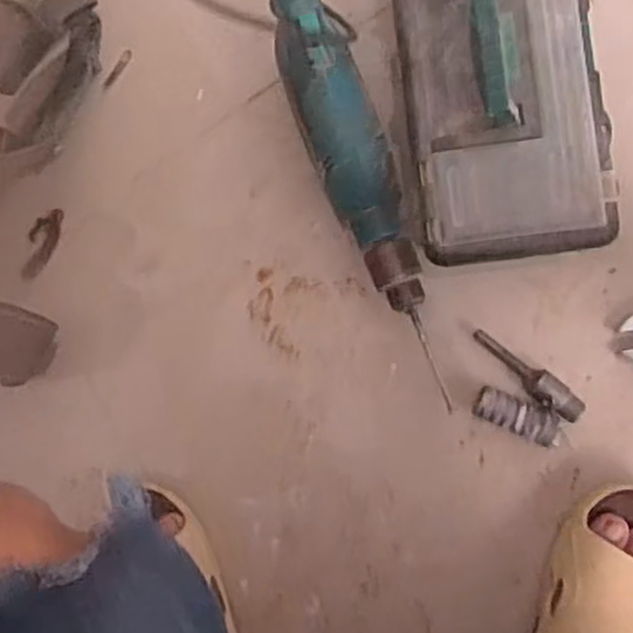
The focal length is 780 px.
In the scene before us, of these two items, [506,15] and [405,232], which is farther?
[405,232]

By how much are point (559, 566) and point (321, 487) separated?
0.202 meters

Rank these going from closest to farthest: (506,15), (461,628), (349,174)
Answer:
(506,15)
(349,174)
(461,628)

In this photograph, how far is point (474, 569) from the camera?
65.9 centimetres

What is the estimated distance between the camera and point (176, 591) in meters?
0.386

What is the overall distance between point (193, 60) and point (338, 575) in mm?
461

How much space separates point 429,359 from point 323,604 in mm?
226

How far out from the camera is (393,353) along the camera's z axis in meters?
0.664

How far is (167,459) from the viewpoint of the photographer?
0.694m

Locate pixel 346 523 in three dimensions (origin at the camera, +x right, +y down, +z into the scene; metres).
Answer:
(0.026, 0.175, 0.670)

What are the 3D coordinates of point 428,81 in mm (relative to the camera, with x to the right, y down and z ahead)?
(82, -172, 561)

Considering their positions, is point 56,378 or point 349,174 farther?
point 56,378

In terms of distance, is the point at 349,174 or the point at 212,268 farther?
the point at 212,268

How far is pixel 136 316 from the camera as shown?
2.270 ft

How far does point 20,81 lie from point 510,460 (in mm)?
495

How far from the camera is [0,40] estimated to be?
57.2 centimetres

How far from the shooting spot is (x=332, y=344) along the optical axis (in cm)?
67.0

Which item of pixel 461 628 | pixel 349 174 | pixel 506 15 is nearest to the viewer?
pixel 506 15

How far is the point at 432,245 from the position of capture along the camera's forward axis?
1.840 ft

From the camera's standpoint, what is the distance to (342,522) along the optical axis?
670 millimetres

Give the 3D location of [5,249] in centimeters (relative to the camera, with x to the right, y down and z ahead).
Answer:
(-27.1, -5.9, 68.5)

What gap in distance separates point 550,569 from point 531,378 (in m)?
0.152

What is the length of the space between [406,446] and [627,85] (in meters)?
0.356
